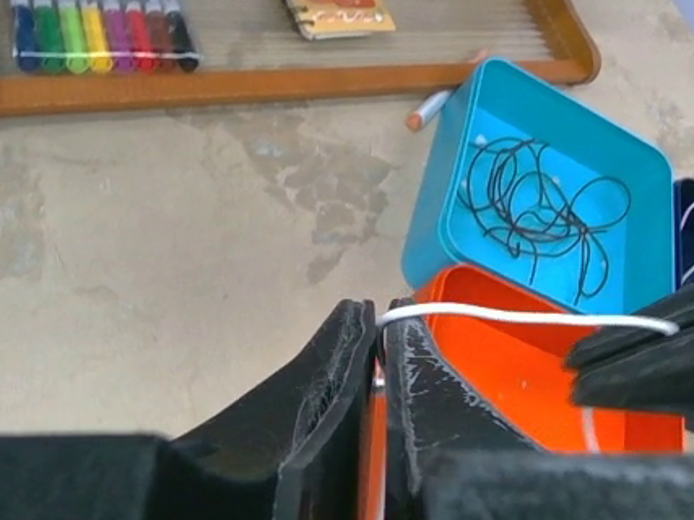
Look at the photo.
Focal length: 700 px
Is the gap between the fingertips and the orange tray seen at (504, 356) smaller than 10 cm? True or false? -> false
